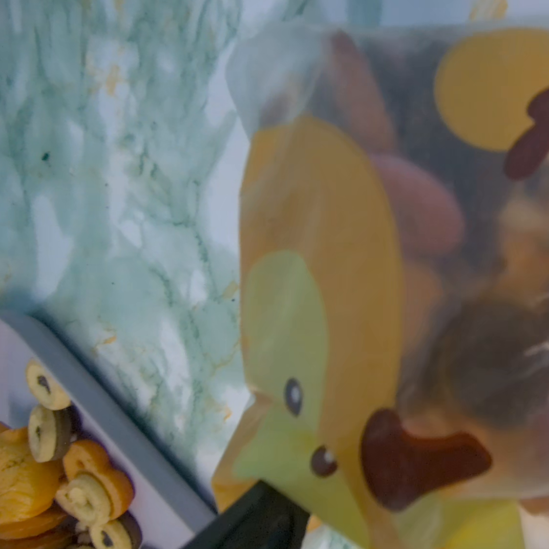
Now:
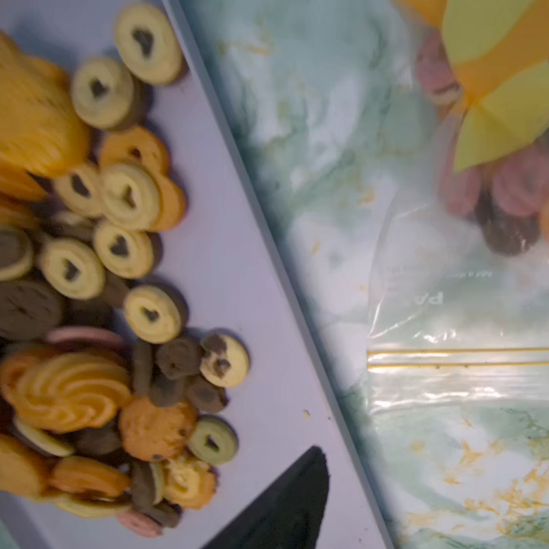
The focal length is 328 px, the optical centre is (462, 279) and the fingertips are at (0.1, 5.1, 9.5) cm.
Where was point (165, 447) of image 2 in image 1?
out of view
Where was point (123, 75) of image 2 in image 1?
[45, 414]
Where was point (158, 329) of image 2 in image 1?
out of view
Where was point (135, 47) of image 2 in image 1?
[42, 390]
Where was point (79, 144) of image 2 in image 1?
[45, 479]
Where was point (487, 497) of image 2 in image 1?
out of view
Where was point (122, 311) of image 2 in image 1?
out of view
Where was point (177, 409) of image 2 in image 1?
out of view
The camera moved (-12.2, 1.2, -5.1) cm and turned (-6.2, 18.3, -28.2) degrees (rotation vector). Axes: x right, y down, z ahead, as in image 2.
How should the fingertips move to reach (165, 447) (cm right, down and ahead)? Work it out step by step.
Same point in image 1: out of view, so can't triangulate
Depth ≈ 18.8 cm
Right of the camera ≈ -17.2 cm
Down from the camera ≈ 9.0 cm
From the fingertips = (right, down, depth) - fingertips = (-17.2, 9.0, 18.8) - (0.1, 5.1, 9.5) = (-17.3, 3.9, 9.3) cm
Between the fingers? no
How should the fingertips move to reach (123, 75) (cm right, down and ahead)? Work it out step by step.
Same point in image 1: (45, 414)
Lens distortion: small
Corrected for the turn = (45, 414) rotated by (6.2, -18.3, 28.2) degrees = (-468, 45)
Disparity in x = -468 - 123 = -591 px
Pixels from centre = -468 - 462 = -930 px
Depth = (focal length · move right - pixels from centre · move ahead) / disparity = (328 · (-12.2) - (-930) · (-5.1)) / (-591) = (-4001.6 - 4743) / (-591) = -8744.6 / (-591) = 14.8 cm
Right of the camera ≈ -15.4 cm
Down from the camera ≈ -8.6 cm
From the fingertips = (right, down, depth) - fingertips = (-15.4, -8.6, 14.8) - (0.1, 5.1, 9.5) = (-15.5, -13.7, 5.3) cm
Between the fingers? no
